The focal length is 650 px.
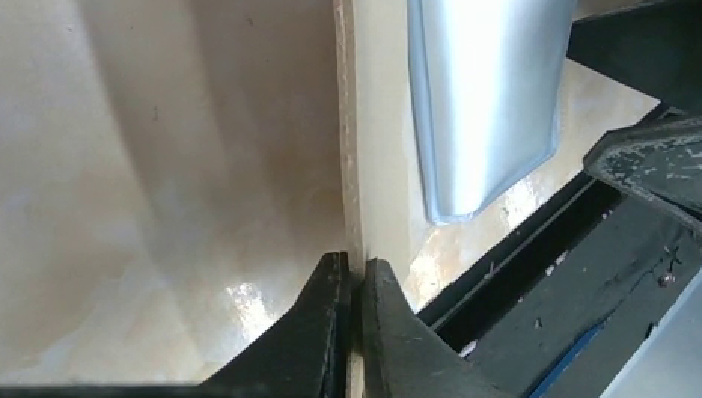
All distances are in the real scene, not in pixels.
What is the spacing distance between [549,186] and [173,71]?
0.175m

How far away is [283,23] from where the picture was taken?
6.16 inches

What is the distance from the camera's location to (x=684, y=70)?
0.222 m

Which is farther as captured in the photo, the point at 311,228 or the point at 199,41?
the point at 311,228

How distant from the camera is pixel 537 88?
215mm

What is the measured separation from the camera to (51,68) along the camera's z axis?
0.124 m

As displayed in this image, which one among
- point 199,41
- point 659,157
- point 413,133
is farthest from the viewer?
point 413,133

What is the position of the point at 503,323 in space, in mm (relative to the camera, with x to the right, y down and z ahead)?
(64, 52, 272)

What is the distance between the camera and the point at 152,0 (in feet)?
0.437

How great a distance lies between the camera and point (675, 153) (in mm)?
166

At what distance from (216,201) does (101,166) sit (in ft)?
0.100

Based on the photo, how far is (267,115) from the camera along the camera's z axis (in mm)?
161

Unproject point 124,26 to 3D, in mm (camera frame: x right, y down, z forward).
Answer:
(-46, -35, 131)

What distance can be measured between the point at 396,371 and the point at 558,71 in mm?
169

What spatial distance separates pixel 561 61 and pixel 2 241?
0.179 metres

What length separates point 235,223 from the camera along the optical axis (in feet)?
0.539

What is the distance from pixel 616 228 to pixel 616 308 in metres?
0.049

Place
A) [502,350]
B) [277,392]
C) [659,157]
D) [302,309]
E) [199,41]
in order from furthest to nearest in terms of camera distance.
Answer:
1. [502,350]
2. [659,157]
3. [199,41]
4. [302,309]
5. [277,392]

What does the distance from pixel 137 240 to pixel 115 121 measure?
1.11 inches

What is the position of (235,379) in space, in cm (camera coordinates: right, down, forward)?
(-1.4, 2.2, 8.0)

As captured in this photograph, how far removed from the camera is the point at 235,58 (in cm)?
15.0

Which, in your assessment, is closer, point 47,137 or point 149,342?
point 47,137

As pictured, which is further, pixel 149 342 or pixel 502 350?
pixel 502 350
